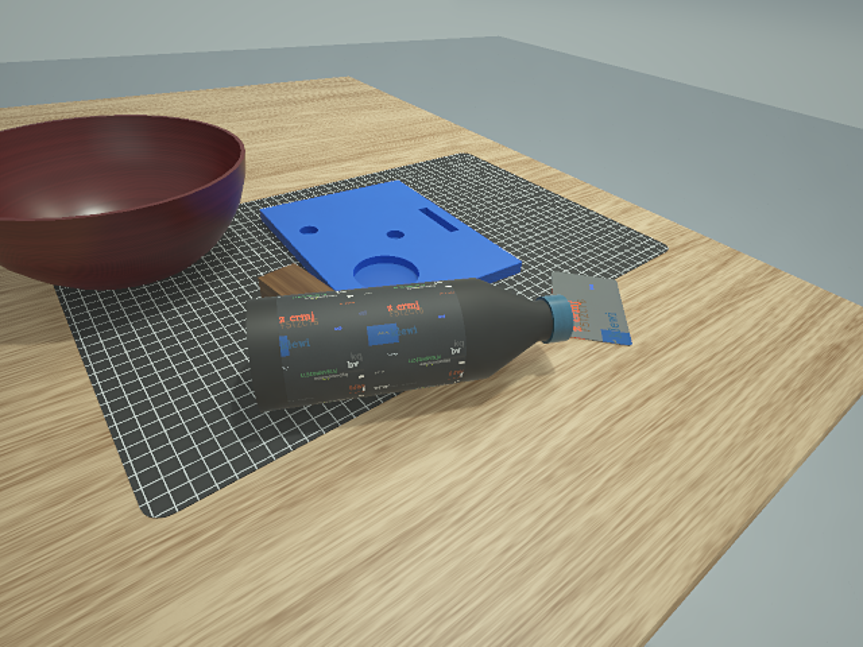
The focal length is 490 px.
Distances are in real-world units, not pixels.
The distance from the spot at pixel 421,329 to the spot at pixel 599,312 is 7 inches.
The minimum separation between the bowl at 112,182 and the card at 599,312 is 10 inches.
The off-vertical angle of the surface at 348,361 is 24°.
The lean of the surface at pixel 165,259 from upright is 31°.
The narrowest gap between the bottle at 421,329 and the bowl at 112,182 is 3 inches.
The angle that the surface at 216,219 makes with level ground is 70°.
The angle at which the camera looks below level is 38°.
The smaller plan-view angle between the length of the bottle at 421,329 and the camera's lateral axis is 15°.
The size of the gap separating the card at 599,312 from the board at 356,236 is 1 inch.
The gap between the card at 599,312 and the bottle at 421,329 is 1 inch.
